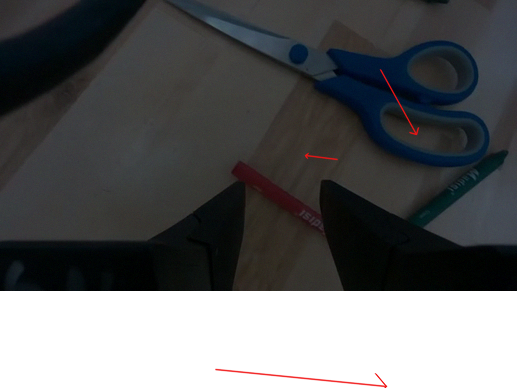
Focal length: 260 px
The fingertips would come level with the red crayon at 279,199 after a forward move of 1.6 centimetres.
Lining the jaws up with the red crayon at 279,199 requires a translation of 0.1 centimetres to the left and 1.2 centimetres down.
